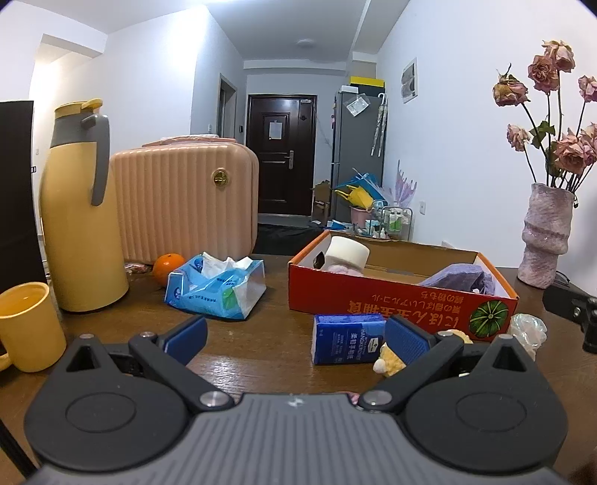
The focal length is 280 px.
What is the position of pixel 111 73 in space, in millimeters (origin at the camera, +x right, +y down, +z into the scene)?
(-2103, -1991, 2164)

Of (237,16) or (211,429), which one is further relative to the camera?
(237,16)

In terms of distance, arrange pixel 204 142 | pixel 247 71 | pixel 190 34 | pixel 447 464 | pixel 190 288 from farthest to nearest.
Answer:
1. pixel 247 71
2. pixel 190 34
3. pixel 204 142
4. pixel 190 288
5. pixel 447 464

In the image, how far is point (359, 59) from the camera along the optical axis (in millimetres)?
3022

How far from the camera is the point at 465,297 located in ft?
0.996

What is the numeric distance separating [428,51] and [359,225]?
5.672 ft

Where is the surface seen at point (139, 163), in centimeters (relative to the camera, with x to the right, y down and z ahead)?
(-28.7, -15.6, 43.3)

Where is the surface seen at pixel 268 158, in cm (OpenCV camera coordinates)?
(-49.9, -155.5, 459.7)

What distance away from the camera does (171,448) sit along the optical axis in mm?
40

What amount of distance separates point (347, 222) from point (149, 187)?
8.940 ft

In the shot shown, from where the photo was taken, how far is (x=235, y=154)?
0.435 m

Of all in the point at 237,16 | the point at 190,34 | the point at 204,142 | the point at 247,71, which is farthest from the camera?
the point at 247,71

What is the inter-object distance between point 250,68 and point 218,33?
138.7 cm

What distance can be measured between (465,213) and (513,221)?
0.394 m

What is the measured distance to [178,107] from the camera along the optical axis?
7.594 ft

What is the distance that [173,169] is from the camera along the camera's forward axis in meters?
0.438

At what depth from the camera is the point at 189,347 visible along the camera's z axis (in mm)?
114

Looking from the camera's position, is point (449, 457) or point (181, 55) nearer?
point (449, 457)

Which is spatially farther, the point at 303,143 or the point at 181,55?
the point at 303,143

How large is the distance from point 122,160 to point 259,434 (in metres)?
0.539

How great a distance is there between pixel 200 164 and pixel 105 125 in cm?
18.7

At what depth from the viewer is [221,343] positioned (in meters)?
0.310

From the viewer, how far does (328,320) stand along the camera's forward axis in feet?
0.903
